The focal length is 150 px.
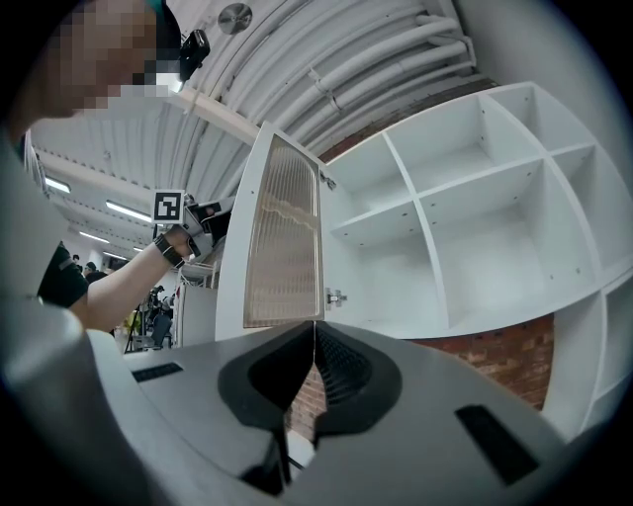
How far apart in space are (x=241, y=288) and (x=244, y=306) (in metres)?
0.03

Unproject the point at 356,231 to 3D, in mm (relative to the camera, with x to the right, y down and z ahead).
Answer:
(135, -59, 489)

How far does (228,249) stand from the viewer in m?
0.25

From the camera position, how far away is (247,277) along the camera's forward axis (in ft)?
0.85

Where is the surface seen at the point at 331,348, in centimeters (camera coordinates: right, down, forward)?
(1.0, 6.2, 8.3)

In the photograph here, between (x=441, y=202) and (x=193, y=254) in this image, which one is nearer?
(x=193, y=254)

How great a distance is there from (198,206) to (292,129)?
3.732 feet

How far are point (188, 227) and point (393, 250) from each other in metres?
0.63

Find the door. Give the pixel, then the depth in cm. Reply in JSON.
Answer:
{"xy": [282, 237], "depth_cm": 34.5}

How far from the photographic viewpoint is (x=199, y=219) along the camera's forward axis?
10.23 inches

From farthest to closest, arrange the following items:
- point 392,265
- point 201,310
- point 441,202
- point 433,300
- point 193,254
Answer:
point 201,310 > point 392,265 > point 433,300 > point 441,202 > point 193,254

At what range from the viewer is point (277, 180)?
1.232ft

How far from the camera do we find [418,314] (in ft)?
1.42

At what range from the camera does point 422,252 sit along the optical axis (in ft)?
1.55

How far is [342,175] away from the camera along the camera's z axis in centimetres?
62.8

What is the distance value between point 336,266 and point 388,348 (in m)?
0.40

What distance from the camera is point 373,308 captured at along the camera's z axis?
538 millimetres

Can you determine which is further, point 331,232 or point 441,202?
point 331,232
